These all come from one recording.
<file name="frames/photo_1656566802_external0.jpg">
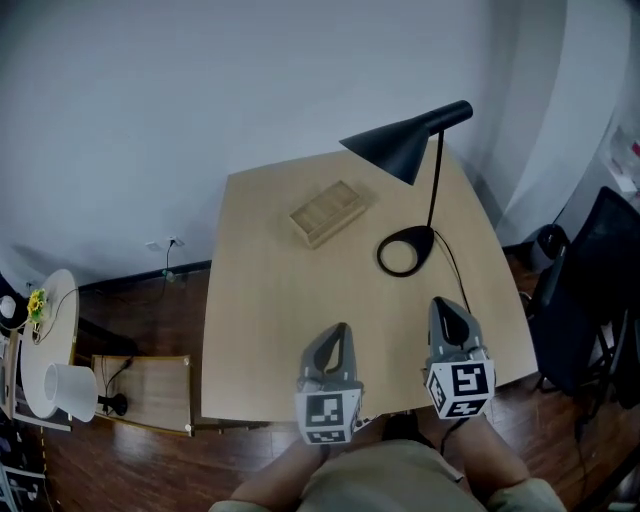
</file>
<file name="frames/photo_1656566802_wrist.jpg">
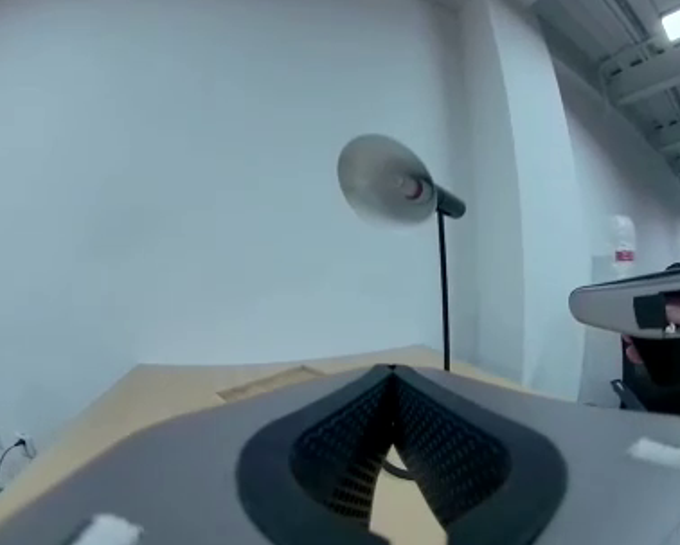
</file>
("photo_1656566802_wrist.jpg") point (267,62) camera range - 87.0 cm
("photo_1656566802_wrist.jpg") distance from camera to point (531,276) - 95.7 cm
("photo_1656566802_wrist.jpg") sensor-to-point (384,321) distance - 106.5 cm
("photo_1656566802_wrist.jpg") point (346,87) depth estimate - 96.2 cm
